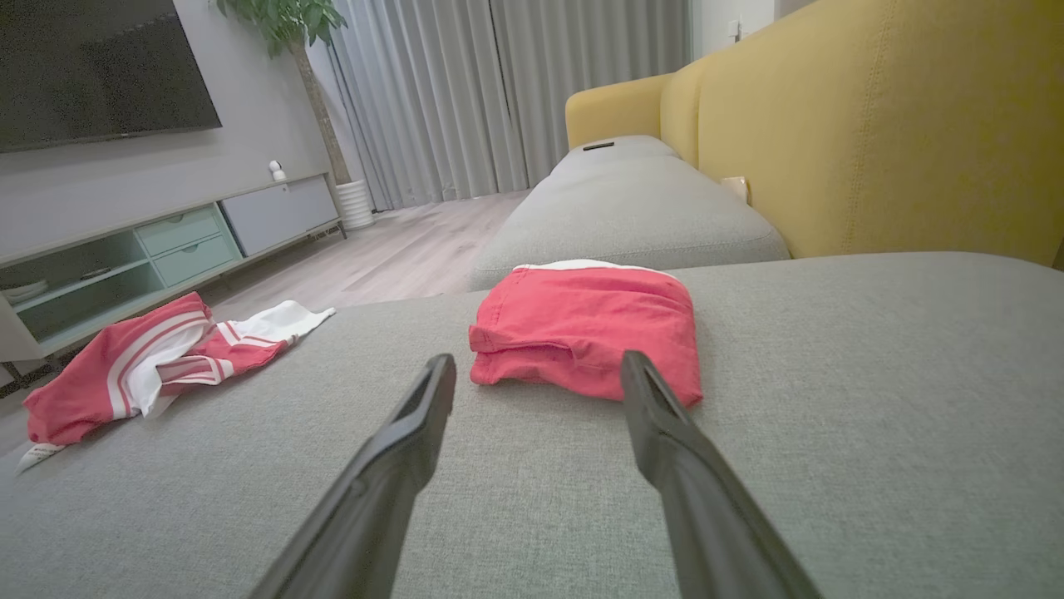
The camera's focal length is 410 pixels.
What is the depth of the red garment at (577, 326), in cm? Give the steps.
True size ≈ 15.7 cm
Edge pixels: (477, 315), (695, 341)
Size in pixels = √((695 − 477)² + (341 − 315)²) = 220 px
Depth = focal length × true size / size in pixels = 410 × 15.7 / 220 = 29.3 cm
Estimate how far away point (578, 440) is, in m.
0.244
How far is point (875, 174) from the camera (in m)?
0.521
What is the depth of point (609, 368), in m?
0.244
